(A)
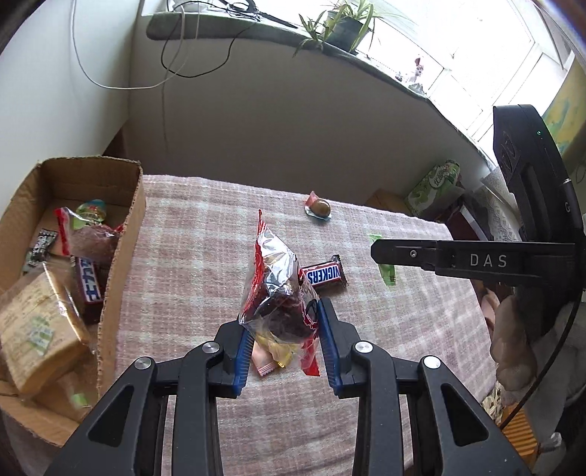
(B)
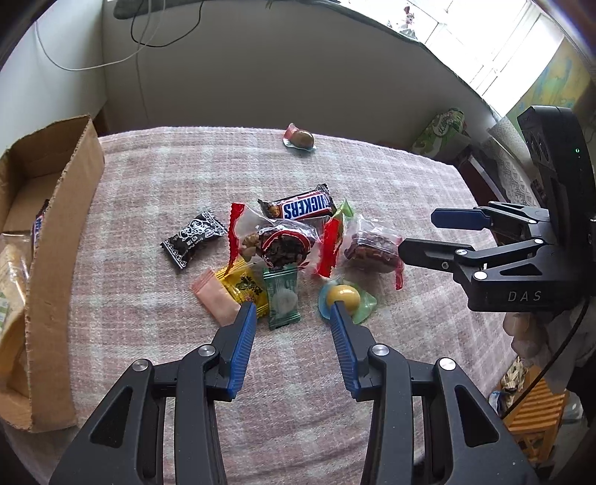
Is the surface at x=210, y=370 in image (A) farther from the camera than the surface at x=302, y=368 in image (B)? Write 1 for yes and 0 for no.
0
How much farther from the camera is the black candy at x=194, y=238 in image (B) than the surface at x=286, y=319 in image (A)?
6.9 centimeters
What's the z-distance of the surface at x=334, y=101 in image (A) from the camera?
56.5 centimeters
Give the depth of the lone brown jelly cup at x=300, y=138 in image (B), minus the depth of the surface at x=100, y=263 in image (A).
10.3 centimeters
